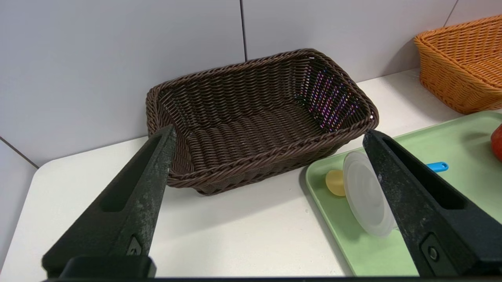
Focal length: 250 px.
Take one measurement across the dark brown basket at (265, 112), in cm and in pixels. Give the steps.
Real size ~ 18.9 cm
Edges: (245, 62), (277, 173)
Size in pixels = sqrt((277 - 245)**2 + (173 - 62)**2) = 116 px
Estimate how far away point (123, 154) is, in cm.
45.1
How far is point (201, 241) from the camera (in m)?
0.338
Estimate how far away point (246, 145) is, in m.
0.424
